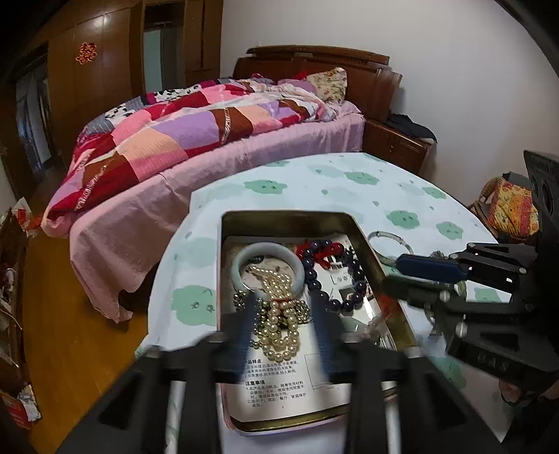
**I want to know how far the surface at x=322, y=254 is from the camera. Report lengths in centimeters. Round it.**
23cm

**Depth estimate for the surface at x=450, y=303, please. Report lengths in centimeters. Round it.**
9cm

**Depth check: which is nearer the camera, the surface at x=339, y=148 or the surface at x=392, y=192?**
the surface at x=392, y=192

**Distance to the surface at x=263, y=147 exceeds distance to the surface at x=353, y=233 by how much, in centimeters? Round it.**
64cm

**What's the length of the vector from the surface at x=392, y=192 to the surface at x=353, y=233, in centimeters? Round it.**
19cm

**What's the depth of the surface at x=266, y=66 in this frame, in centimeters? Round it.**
180cm

